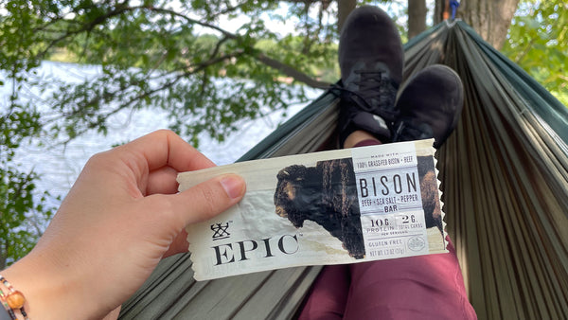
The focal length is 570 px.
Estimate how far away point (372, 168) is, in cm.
33.3
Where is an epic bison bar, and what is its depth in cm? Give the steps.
Position in the image: (322, 211)
Edge pixels: (187, 236), (439, 192)
Size in the image = √((439 − 187)² + (236 − 192)²) = 256 px
Physical size ≈ 15.0 cm
Depth = focal length × physical size ÷ size in the image = 570 × 15.0 ÷ 256 = 33.4 cm
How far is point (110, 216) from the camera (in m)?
0.31
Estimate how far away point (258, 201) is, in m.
0.34
